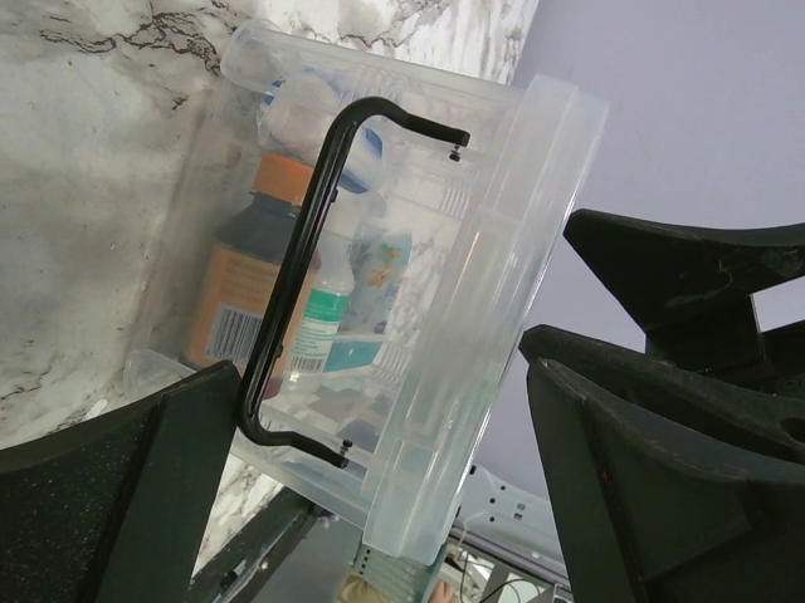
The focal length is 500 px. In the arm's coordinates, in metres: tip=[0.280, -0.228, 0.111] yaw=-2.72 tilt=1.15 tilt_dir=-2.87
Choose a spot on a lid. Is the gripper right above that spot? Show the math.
Lid: at (283, 179)
Spot straight below the gripper: (383, 369)
Gap right in the image: about 0.060 m (as if seen from straight overhead; perspective puts the point's pixel left of the landing spot)
Gap up in the image: about -0.003 m
Image right, in the arm's axes = (cos(yaw), sin(yaw)) = (cos(-2.72), sin(-2.72)) = (-0.912, -0.409)
Image up, in the arm's axes = (-sin(yaw), cos(yaw)) = (0.409, -0.912)
Move = gap right * image right + gap up * image up = 0.060 * (-0.912, -0.409) + (-0.003) * (0.409, -0.912) = (-0.056, -0.022) m
Target = tip + move = (0.280, -0.228) + (-0.056, -0.022) = (0.224, -0.250) m
Distance to move = sqrt((-0.056)^2 + (-0.022)^2) = 0.060 m
Lined up (within 0.02 m)? 0.060 >= 0.02, so no
